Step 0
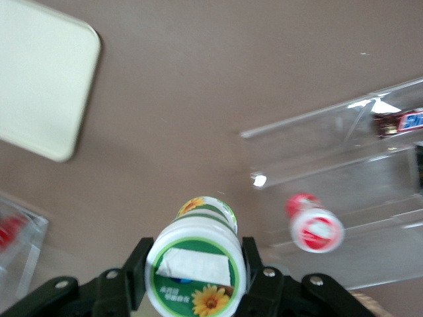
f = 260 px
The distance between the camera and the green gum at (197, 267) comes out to 13.1 cm.
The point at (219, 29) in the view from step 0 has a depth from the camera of 44.1 cm.
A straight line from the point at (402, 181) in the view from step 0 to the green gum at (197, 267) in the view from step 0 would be 47.2 cm long.
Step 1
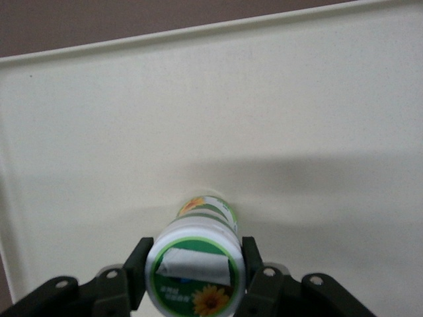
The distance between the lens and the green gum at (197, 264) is 13.1 cm.
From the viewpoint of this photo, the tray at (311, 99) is 19.4 cm away.
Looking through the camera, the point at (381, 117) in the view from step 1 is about 19.1 cm away.
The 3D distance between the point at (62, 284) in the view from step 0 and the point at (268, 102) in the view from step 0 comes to 41.8 cm.
